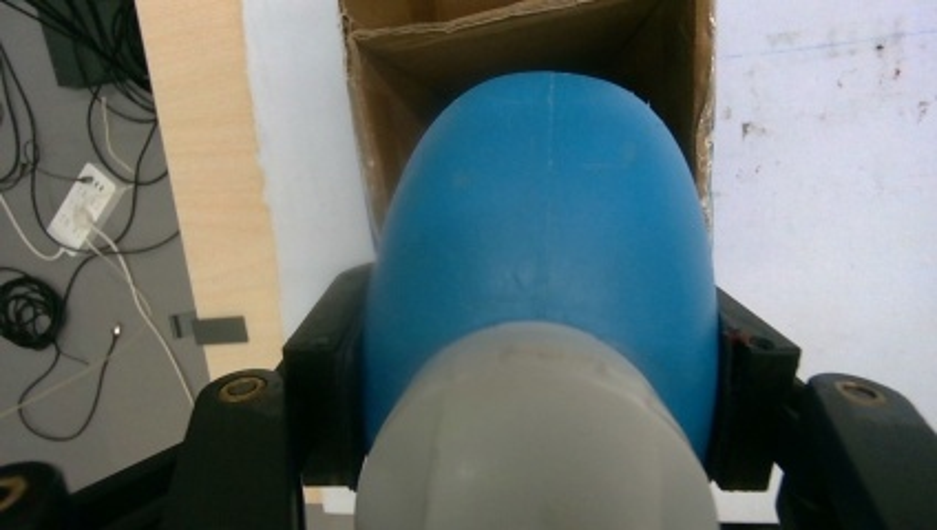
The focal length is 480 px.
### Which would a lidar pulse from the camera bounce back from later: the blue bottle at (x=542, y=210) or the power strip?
the power strip

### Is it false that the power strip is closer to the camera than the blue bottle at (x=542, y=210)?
yes

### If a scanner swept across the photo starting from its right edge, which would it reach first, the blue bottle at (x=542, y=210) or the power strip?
the blue bottle

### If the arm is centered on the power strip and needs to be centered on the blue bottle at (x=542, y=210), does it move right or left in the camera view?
right

